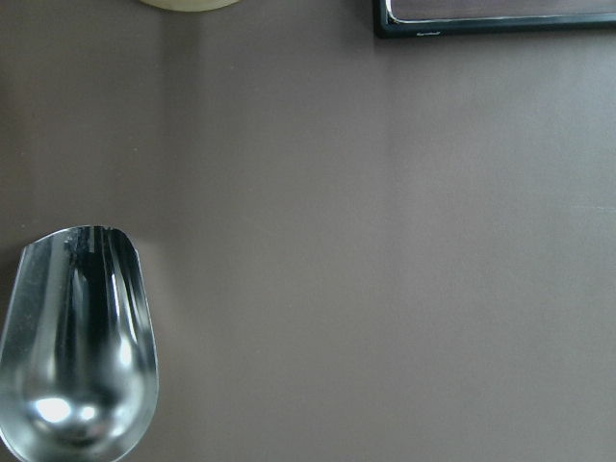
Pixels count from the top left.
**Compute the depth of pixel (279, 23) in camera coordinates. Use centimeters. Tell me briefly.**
Approximately 29.2 cm.

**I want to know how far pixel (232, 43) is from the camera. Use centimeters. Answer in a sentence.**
I'd estimate 29.1 cm.

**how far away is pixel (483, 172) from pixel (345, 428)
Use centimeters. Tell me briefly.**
Best guess: 21.0 cm.

